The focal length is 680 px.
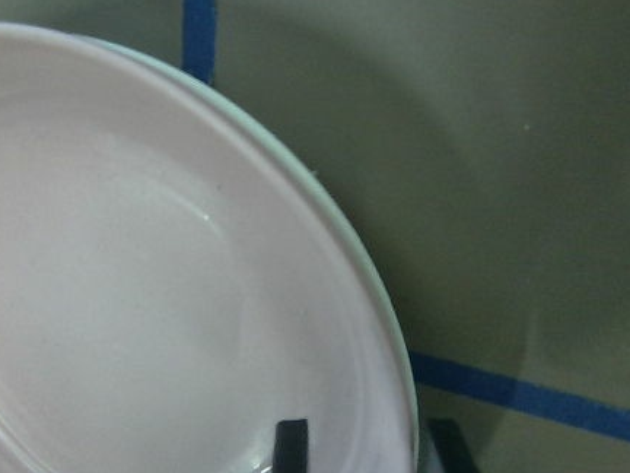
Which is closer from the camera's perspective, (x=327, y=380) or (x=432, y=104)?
(x=432, y=104)

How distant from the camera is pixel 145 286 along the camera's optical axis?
0.713 feet

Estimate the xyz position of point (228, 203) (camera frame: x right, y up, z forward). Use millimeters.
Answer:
(-25, 9, 194)

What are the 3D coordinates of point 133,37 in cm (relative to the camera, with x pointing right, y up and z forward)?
(-5.5, 6.0, 20.3)

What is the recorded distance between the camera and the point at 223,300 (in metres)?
0.208

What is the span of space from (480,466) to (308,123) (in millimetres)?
115

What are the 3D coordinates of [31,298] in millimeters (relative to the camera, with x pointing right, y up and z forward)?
(-100, -22, 237)

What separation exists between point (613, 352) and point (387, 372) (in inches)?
2.41

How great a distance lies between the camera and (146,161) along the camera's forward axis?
200mm

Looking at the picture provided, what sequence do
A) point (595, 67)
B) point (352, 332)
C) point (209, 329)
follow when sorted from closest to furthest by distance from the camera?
point (595, 67), point (352, 332), point (209, 329)

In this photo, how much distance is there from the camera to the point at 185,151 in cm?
19.0

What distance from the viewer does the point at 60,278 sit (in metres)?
0.229

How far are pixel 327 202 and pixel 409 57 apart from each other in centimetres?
4.4

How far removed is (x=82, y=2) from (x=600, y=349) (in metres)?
0.181

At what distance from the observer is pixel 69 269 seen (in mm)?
226

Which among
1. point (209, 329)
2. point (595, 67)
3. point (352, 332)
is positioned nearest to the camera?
point (595, 67)

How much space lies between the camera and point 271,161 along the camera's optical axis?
17.7 cm

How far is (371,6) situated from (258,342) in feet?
0.339

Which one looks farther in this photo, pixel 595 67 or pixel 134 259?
pixel 134 259

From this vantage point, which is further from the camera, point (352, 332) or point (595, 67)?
point (352, 332)

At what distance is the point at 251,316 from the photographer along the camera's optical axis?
206mm

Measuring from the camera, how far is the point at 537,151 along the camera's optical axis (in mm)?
173
